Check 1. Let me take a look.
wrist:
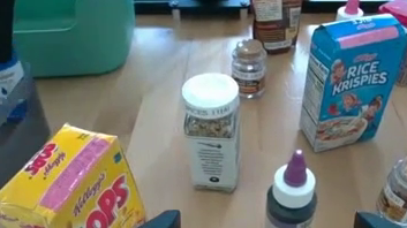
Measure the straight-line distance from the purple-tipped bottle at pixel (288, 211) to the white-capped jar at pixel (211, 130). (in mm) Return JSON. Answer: {"answer_mm": 94}
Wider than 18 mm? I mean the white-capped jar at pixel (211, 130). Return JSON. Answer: {"answer": true}
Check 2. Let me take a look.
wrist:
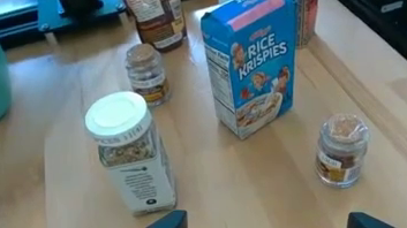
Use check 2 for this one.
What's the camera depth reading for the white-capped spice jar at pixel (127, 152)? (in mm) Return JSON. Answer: {"answer_mm": 270}
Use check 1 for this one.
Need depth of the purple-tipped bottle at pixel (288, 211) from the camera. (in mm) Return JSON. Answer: {"answer_mm": 253}
